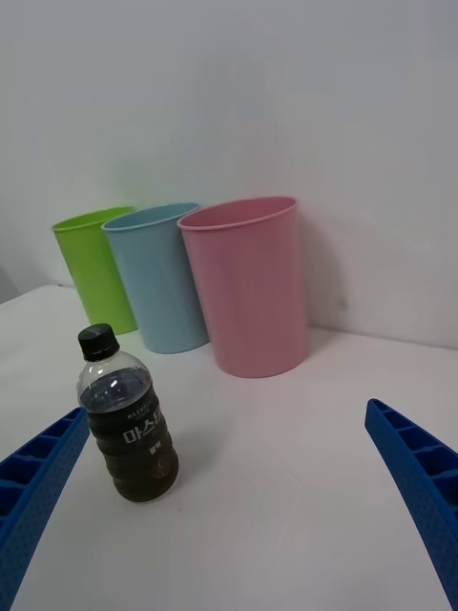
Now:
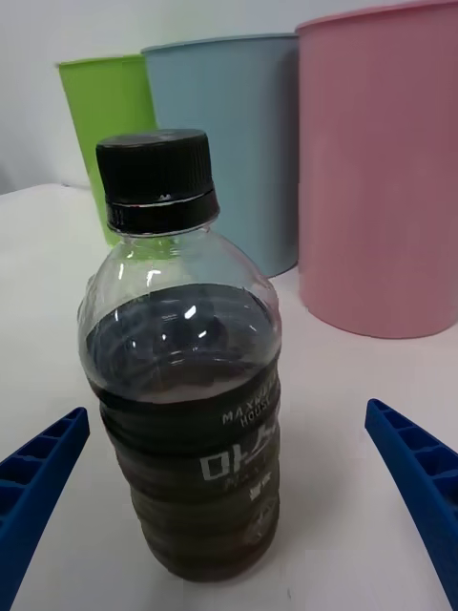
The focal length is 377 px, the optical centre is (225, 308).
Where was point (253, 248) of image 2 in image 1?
[183, 331]
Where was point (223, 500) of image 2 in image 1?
[138, 453]
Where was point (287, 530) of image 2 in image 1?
[182, 478]
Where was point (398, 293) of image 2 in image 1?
[254, 353]
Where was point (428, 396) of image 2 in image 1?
[269, 408]
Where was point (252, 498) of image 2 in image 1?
[152, 453]
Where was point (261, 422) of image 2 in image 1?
[146, 418]
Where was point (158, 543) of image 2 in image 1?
[118, 482]
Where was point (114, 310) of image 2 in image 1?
[89, 385]
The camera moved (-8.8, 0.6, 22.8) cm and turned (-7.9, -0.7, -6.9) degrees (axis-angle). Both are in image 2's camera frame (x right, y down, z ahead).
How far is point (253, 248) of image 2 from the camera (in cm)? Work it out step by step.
Match in image 1: (183, 331)
Lens distortion: small
With the camera's turn undone = (183, 331) rotated by (7.9, 0.7, 6.9) degrees = (188, 274)
Shift in x = 188 − 253 = -65 px
Pixels from centre = 188 − 225 = -37 px
Depth = (focal length × move right − pixels from centre × move ahead) ÷ shift = (377 × (-8.8) − (-37) × 22.8) ÷ (-65) = (-3317.6 − (-843.6)) ÷ (-65) = -2474 ÷ (-65) = 38.1 cm
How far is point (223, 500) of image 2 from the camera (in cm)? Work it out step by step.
Match in image 1: (138, 453)
Lens distortion: small
With the camera's turn undone = (138, 453) rotated by (7.9, 0.7, 6.9) degrees = (133, 385)
Shift in y = 385 − 500 = -115 px
Pixels from centre = 385 − 308 = 77 px
Depth = (focal length × move down − pixels from centre × move ahead) ÷ shift = (377 × 0.6 − 77 × 22.8) ÷ (-115) = (226.2 − 1755.6) ÷ (-115) = -1529.4 ÷ (-115) = 13.3 cm
